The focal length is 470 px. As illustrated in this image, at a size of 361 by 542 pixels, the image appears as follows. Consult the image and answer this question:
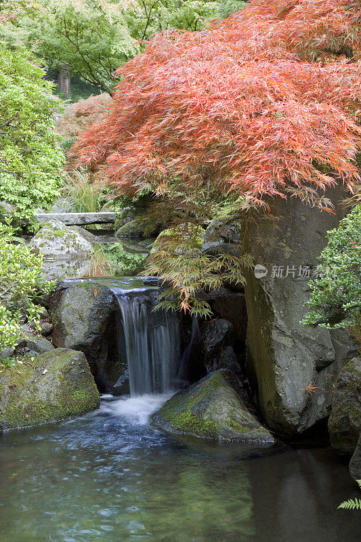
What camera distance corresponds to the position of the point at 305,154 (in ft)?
11.1

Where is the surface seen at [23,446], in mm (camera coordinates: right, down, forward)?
(-1403, 1570, 4234)

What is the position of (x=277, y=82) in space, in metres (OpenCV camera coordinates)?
(0.75, -1.45, 3.65)

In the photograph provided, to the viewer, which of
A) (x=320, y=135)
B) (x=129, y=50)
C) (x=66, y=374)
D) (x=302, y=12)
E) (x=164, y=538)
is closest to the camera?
(x=164, y=538)

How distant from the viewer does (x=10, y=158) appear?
9.07 m

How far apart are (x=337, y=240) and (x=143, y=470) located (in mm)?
2372

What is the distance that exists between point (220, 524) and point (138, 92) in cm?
345

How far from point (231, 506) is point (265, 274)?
201cm

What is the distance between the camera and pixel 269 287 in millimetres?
4355

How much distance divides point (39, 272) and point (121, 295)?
123 cm

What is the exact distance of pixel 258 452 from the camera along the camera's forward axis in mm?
4059

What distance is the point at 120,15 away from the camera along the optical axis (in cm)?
1541

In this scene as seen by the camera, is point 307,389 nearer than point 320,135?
No

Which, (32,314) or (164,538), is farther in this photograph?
(32,314)

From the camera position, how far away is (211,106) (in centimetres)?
355

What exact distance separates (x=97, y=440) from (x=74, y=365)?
91 cm

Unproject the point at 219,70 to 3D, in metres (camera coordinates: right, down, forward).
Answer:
(0.31, -1.60, 3.77)

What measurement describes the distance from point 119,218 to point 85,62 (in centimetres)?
669

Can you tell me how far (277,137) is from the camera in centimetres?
335

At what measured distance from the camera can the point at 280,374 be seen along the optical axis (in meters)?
4.22

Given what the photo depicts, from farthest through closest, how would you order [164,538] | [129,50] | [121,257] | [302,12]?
[129,50], [121,257], [302,12], [164,538]

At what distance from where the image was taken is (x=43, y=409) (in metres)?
4.78

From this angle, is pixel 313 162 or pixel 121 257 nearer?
pixel 313 162
